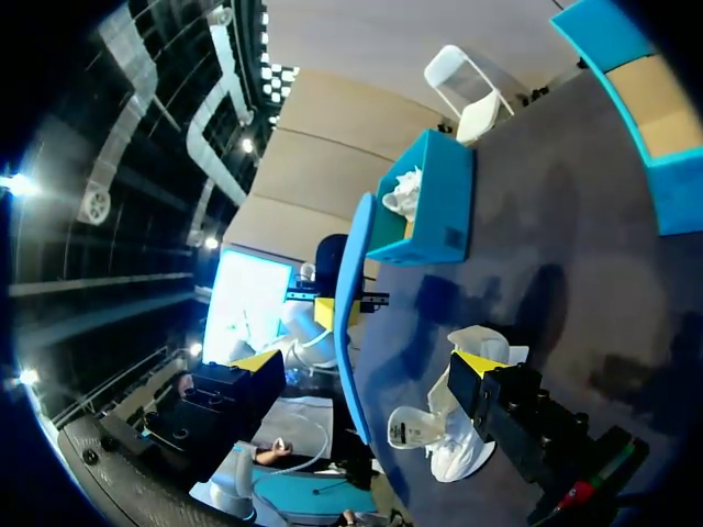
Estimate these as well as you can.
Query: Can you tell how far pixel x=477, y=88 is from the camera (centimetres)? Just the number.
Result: 108.4
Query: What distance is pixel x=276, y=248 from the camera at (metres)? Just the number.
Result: 1.926
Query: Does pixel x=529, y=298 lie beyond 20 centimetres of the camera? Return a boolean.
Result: true
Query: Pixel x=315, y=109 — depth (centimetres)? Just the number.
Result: 207.7
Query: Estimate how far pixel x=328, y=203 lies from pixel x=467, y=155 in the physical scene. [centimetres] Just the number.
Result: 199.1
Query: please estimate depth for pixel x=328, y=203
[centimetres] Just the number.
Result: 233.5
